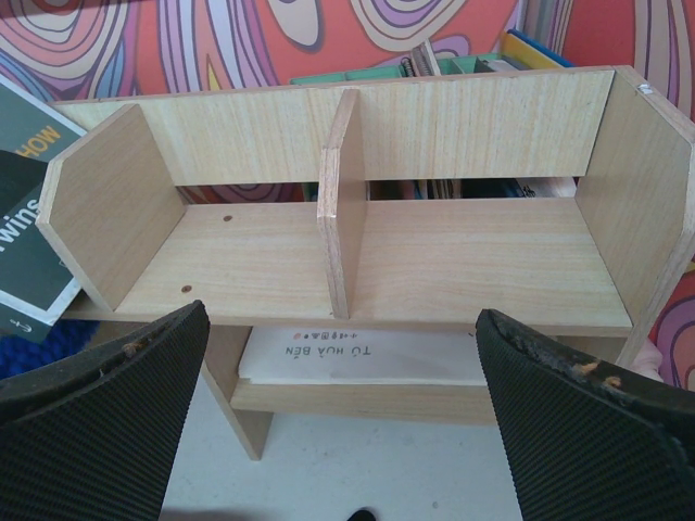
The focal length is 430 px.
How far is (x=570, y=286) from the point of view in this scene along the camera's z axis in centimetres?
29.9

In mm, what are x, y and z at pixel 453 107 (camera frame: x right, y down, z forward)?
(81, -119, 324)

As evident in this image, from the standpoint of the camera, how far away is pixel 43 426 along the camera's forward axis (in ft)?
0.23

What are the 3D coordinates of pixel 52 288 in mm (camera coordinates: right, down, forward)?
(-209, 16, 304)

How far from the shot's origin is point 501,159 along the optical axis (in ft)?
1.14

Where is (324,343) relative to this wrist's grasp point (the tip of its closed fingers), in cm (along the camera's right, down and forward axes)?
(-2.0, 6.0, 27.6)

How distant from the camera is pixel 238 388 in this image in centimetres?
41.6

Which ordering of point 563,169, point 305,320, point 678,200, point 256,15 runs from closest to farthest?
1. point 678,200
2. point 305,320
3. point 563,169
4. point 256,15

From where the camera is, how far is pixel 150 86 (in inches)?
24.94

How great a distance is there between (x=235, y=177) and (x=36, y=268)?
0.562ft

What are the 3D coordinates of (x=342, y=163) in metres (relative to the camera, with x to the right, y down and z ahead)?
(-0.002, -0.063, 0.264)

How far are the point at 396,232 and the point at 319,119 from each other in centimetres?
11.1

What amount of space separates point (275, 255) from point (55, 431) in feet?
0.96

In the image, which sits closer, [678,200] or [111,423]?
[111,423]

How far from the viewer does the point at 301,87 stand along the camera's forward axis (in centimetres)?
33.3

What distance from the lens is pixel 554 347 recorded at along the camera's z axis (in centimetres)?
10.3

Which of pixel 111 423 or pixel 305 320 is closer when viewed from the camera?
pixel 111 423

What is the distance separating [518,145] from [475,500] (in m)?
0.34

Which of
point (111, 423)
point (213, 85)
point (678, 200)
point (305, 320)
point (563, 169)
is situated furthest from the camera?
point (213, 85)

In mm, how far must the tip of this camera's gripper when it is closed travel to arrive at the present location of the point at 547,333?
191

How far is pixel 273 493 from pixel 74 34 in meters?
0.64

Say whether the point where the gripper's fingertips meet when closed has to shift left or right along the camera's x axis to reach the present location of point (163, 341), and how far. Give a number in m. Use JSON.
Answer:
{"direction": "left", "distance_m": 0.047}

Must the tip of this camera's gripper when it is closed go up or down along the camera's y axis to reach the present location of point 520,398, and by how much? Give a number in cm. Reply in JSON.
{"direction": "down", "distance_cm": 1.8}

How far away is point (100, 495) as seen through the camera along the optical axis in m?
0.09

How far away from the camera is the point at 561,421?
0.09 m

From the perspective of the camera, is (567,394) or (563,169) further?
(563,169)

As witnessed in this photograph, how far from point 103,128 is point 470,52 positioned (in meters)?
0.53
